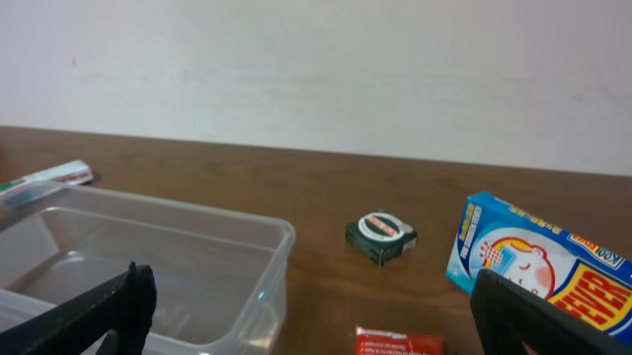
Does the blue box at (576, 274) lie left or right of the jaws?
Right.
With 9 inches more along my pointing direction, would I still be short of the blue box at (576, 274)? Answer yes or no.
No.
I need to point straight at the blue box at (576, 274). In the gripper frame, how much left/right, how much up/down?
Right: 7.8 inches; down: 3.8 inches.
